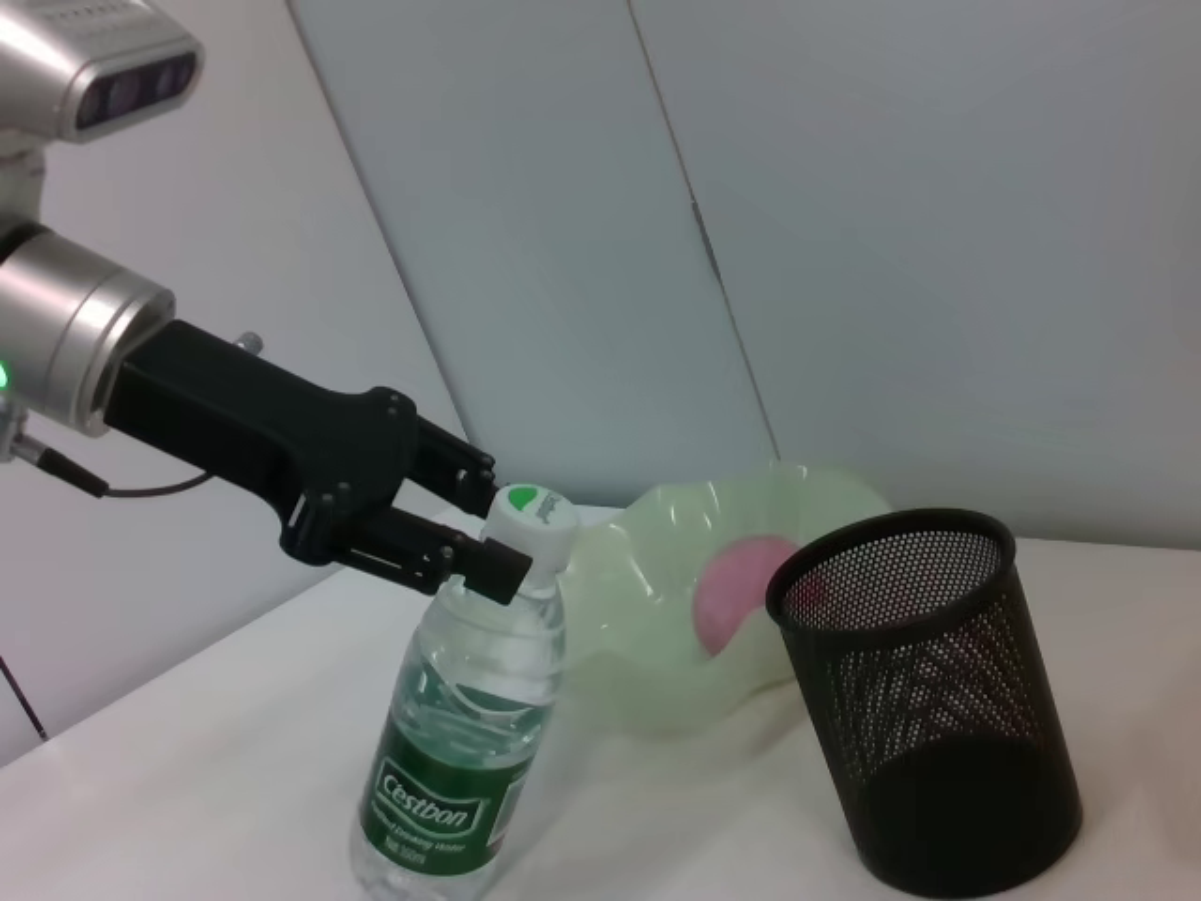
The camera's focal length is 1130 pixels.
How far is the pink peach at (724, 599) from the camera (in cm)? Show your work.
True size ≈ 5.9 cm
Edges: (700, 638), (766, 536)
Size in pixels = √((766 - 700)² + (638 - 536)²) = 121 px
Distance from the camera = focal length × true size / size in pixels = 1130 × 5.9 / 121 = 55.1 cm
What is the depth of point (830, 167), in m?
0.578
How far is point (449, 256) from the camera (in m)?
0.903
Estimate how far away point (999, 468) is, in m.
0.587
